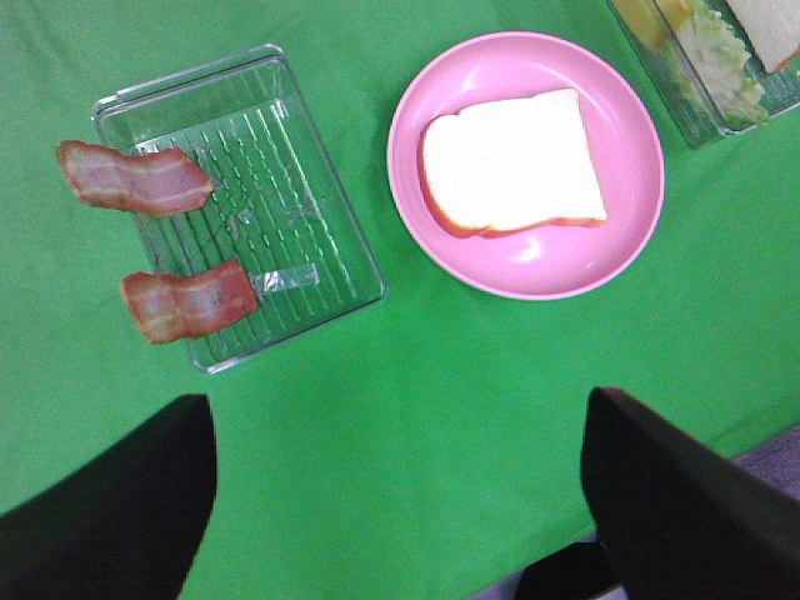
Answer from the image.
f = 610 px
**What's the depth of the plate near 554,261 in this frame?**
46.9 centimetres

**How far do I shift left or right to line up with the bread slice near 506,163?**
right 8.6 centimetres

**left or right of the jaws: the plate near 554,261**
right

**Estimate depth: the bread slice near 506,163.**
45.6 centimetres

